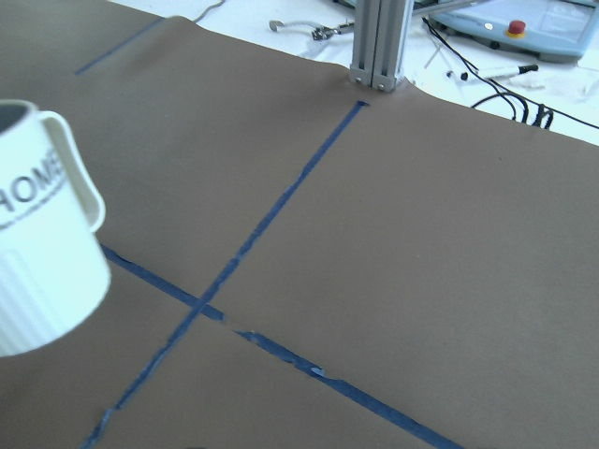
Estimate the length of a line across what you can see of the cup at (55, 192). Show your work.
True span ≈ 11.8 cm
Endpoints: (55, 112), (55, 340)
Span in pixels = 340 - 112 = 228 px
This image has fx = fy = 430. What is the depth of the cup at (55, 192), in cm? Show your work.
Distance = focal length · true span / span in pixels = 430 · 11.8 / 228 = 22.3 cm
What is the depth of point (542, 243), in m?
0.42
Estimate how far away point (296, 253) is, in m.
0.42
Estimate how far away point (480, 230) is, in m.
0.43
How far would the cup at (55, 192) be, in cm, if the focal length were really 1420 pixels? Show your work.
Distance = focal length · true span / span in pixels = 1420 · 11.8 / 228 = 73.5 cm
